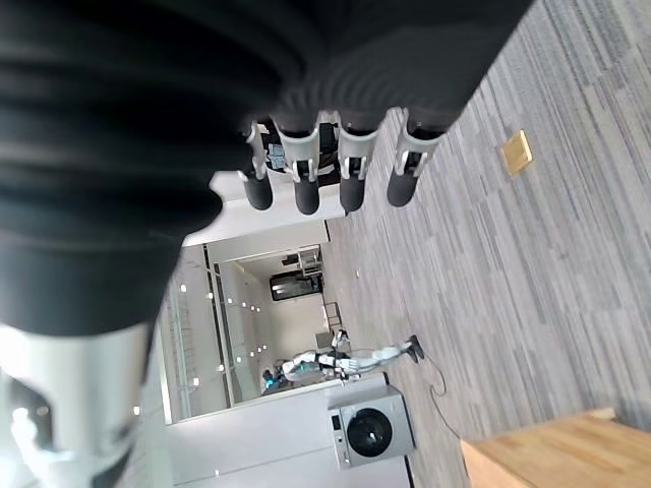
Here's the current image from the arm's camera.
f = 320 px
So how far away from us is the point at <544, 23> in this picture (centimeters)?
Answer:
The point at <544, 23> is at a depth of 74.1 cm.
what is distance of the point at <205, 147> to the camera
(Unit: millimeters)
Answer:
Looking through the camera, the point at <205, 147> is about 64 mm away.
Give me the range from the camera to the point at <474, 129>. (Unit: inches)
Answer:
The depth of the point at <474, 129> is 42.9 in.
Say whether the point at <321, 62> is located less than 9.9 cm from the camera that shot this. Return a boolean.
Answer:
true
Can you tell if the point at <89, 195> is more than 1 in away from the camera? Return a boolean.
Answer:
true
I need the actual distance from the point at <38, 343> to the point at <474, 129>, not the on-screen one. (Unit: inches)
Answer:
The straight-line distance between the point at <38, 343> and the point at <474, 129> is 50.2 in.
